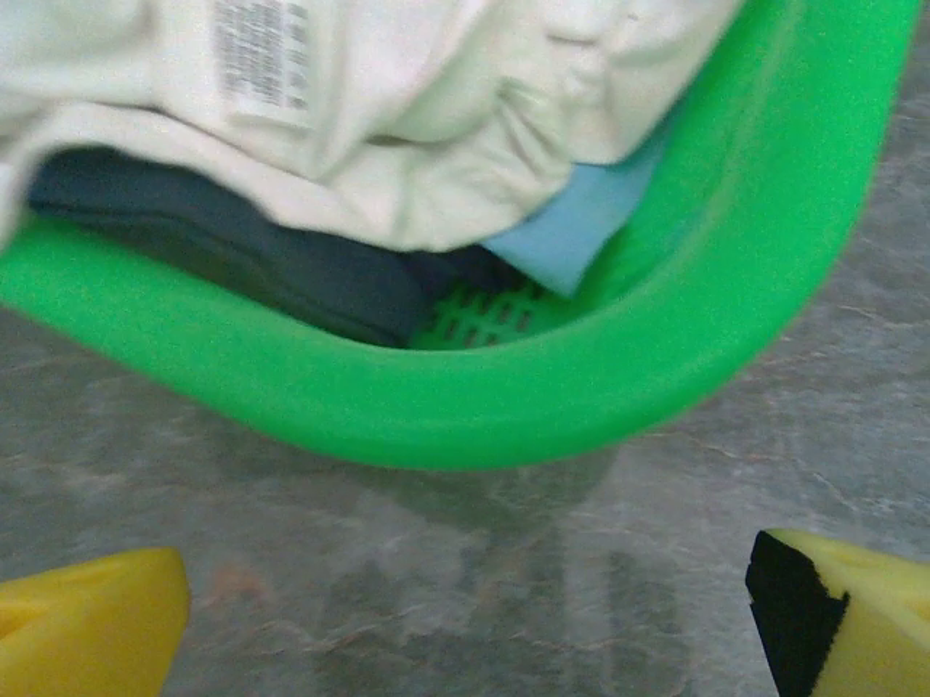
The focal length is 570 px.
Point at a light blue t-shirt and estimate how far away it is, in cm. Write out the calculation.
Location: (580, 217)
Edge pixels: (574, 167), (622, 226)
Span in the image = √((622 − 574)² + (226 − 167)²) = 76 px
True span ≈ 2.4 cm
Depth = focal length × true span ÷ span in the image = 570 × 2.4 ÷ 76 = 18.0 cm
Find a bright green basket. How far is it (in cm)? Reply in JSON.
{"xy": [480, 416], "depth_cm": 7.5}
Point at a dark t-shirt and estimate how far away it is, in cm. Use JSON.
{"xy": [260, 259], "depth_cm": 10.0}
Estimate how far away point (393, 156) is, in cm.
15.4
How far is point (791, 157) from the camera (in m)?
0.083
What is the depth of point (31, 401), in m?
0.187
